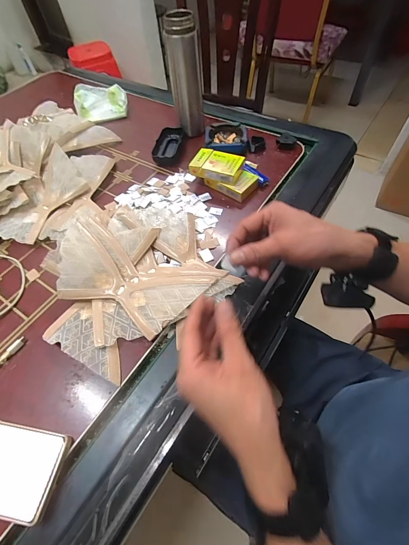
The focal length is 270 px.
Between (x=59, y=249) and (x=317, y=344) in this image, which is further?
(x=317, y=344)

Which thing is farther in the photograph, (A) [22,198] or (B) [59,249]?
(A) [22,198]

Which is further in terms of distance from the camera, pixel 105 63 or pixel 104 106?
pixel 105 63

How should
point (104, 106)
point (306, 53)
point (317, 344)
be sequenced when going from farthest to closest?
point (306, 53) > point (104, 106) > point (317, 344)

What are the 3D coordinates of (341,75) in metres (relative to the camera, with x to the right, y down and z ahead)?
(1.119, -1.609, 2.246)

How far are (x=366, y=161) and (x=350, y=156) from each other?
4.562 feet

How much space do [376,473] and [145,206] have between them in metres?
0.479

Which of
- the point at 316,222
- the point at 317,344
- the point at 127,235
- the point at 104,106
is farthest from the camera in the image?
the point at 104,106

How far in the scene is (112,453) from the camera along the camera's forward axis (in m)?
0.309

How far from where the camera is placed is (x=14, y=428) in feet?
1.030

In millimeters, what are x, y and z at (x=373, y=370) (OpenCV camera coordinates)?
(310, 180, 504)

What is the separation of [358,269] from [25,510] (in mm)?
434

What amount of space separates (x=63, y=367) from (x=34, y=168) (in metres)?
0.408

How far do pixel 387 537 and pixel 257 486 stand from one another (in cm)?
14.7

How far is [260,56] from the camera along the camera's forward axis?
1.736 m

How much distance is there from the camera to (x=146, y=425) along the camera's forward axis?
32.3cm

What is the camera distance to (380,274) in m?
0.324

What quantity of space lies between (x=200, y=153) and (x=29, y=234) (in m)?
0.339

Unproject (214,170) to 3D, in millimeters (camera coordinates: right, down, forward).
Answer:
(18, -188, 504)

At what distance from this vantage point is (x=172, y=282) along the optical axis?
39.7cm

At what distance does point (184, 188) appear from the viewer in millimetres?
538

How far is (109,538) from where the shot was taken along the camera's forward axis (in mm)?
277

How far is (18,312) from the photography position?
1.344 feet
